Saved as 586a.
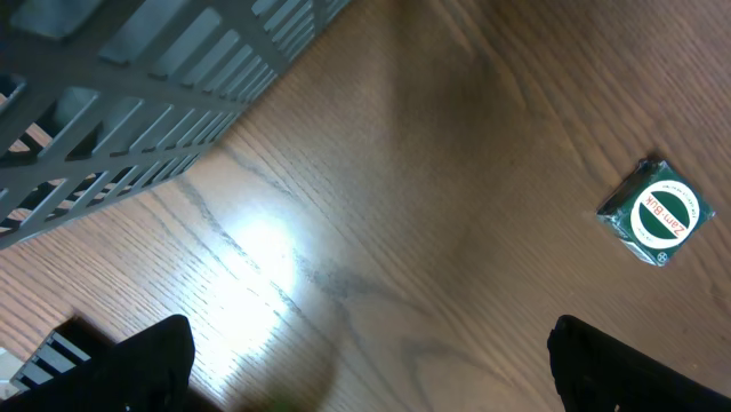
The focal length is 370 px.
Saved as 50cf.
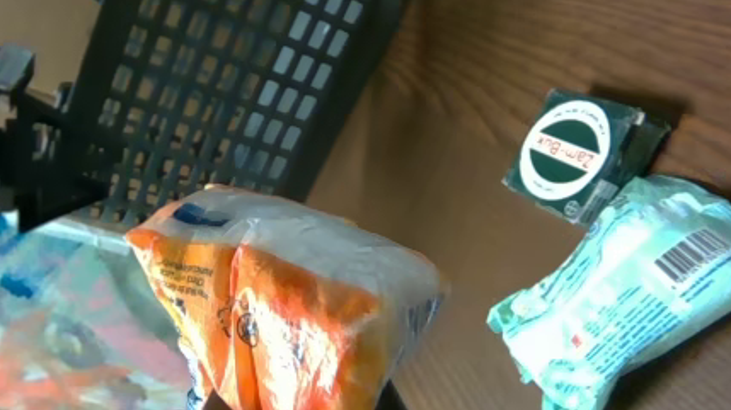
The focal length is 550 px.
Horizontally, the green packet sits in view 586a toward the right.
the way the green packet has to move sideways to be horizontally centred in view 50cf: left.
